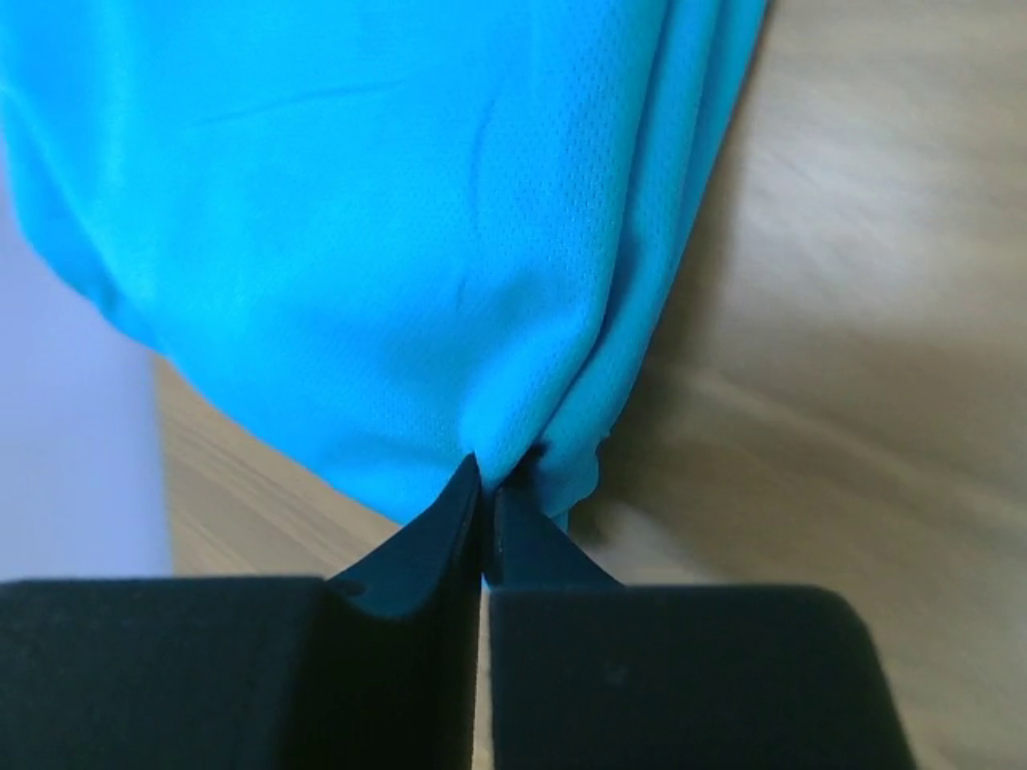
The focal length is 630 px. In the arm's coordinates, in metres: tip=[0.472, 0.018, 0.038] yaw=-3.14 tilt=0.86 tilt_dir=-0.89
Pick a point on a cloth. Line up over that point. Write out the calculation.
Cloth: pixel (393, 223)
Going straight down, the gripper lands at: (536, 450)
Gap right in the picture ≈ -0.028 m
Gap up in the picture ≈ 0.057 m
Picture right, in the arm's axes = (cos(yaw), sin(yaw)) = (cos(-3.14), sin(-3.14)) = (-1.000, -0.002)
Picture up, in the arm's axes = (-sin(yaw), cos(yaw)) = (0.002, -1.000)
Move = gap right × picture right + gap up × picture up = -0.028 × (-1.000, -0.002) + 0.057 × (0.002, -1.000) = (0.028, -0.057) m
Goal = tip + move = (0.472, 0.018) + (0.028, -0.057) = (0.500, -0.039) m
Distance to move = √(0.028² + (-0.057)²) = 0.064 m
Already lined up (within 0.02 m)? 0.064 ≥ 0.02, so no
